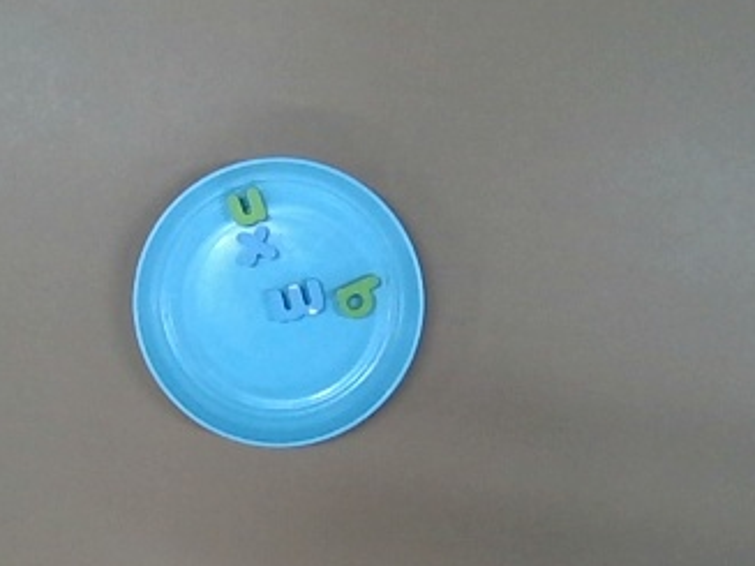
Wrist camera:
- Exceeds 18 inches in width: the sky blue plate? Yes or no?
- No
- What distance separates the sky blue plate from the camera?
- 25.2 inches
